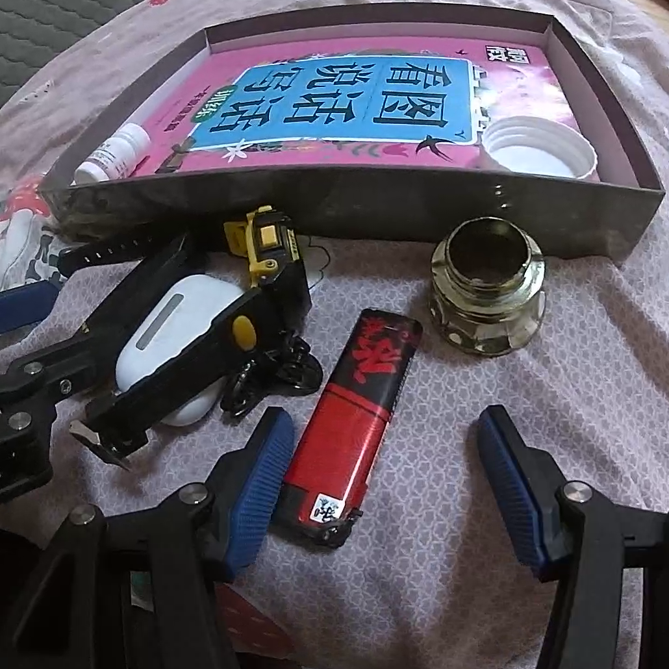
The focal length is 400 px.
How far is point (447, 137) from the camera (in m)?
0.180
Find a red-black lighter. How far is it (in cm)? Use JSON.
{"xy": [325, 482], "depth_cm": 9.9}
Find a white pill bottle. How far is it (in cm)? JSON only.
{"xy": [119, 154], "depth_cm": 16.9}
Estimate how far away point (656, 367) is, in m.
0.121
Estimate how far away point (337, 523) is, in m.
0.094
